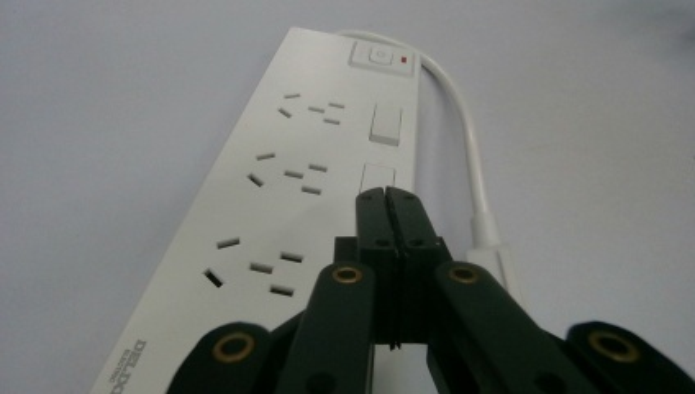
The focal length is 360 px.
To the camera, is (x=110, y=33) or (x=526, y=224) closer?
(x=526, y=224)

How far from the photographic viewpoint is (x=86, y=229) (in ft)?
0.497

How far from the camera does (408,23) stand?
0.971 feet

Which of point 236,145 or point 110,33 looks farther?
point 110,33

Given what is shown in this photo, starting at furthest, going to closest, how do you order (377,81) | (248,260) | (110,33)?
1. (110,33)
2. (377,81)
3. (248,260)

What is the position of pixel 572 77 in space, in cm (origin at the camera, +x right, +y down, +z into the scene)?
(17.4, -9.2, 27.3)

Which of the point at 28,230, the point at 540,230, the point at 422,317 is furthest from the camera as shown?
the point at 540,230

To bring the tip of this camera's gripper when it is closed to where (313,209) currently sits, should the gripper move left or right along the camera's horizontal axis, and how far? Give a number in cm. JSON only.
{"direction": "left", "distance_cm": 2.3}

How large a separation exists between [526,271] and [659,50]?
0.997 feet

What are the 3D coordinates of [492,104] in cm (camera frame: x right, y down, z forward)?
(9.8, -6.3, 23.9)

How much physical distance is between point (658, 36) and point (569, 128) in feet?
0.695

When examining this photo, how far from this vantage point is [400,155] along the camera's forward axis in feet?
0.542

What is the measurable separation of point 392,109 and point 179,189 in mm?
112

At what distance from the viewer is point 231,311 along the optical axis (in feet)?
0.371

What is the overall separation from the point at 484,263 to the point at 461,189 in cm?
7.1

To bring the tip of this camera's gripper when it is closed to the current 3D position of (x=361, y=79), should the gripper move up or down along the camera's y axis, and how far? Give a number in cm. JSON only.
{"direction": "up", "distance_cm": 7.3}

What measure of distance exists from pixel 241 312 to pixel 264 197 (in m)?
0.046

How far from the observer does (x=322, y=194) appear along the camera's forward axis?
0.477ft

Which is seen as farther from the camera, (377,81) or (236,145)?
(377,81)

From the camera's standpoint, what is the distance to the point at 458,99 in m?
0.208

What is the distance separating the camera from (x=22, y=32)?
230 millimetres

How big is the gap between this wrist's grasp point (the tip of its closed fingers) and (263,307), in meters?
0.047

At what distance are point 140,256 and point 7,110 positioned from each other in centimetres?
12.5

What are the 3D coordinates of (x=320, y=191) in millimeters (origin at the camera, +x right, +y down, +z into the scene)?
(-11, -2, 146)

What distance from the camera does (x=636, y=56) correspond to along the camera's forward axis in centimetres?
30.7

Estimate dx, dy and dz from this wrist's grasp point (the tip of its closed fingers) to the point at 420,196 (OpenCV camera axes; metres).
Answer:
(0.028, -0.008, 0.069)

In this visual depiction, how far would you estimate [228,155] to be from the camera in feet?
0.500
